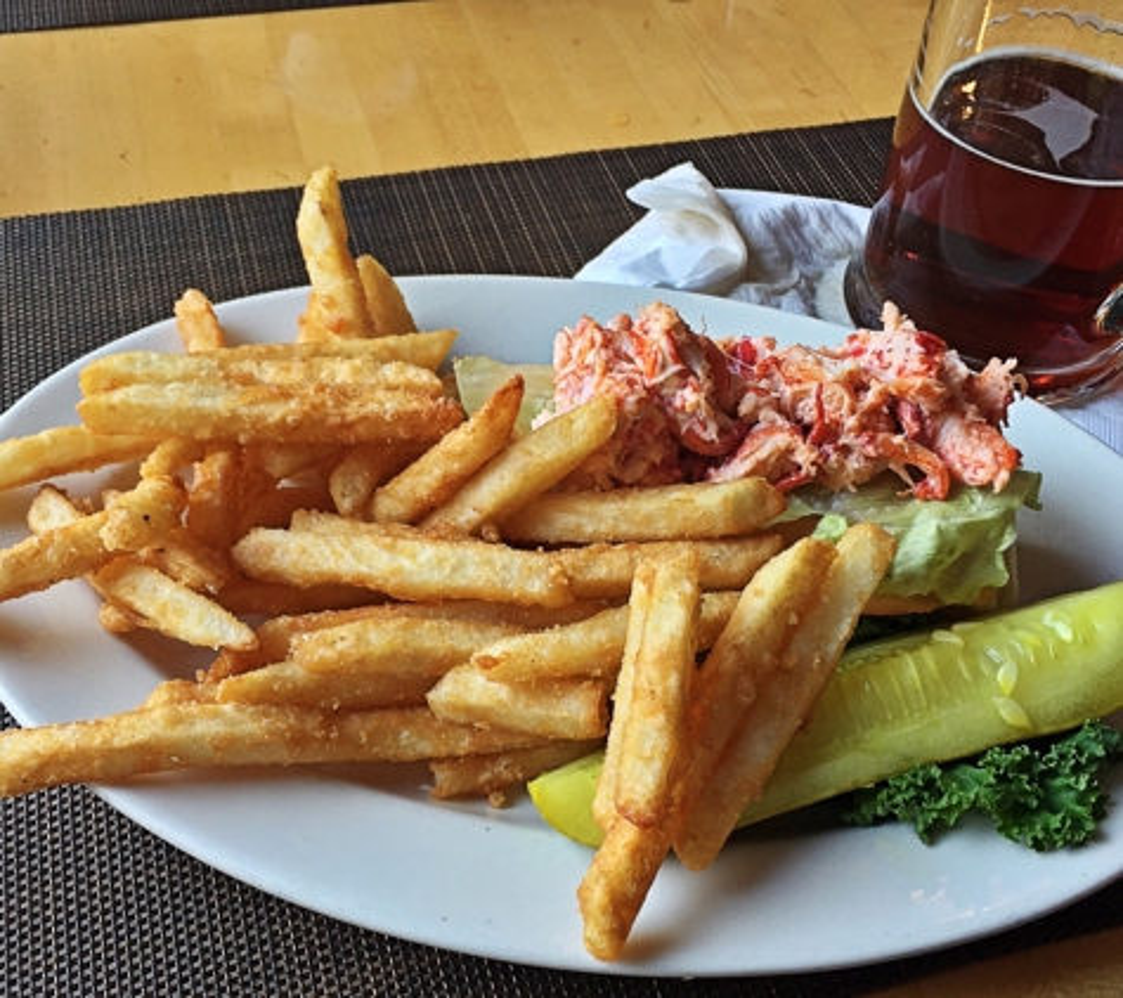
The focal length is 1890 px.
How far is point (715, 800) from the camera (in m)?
0.419
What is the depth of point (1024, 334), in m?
0.578
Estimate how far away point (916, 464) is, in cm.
49.8
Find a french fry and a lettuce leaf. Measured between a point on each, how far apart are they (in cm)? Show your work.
French fry: pixel (273, 415), depth ≈ 45.7 cm
Lettuce leaf: pixel (932, 533), depth ≈ 48.2 cm
Difference in the image plane ≈ 16.7 cm
Depth difference = 48.2 − 45.7 = 2.5 cm
Straight-line distance = √(difference in the image plane² + depth difference²) = √(16.7² + 2.5²) = 16.9 cm
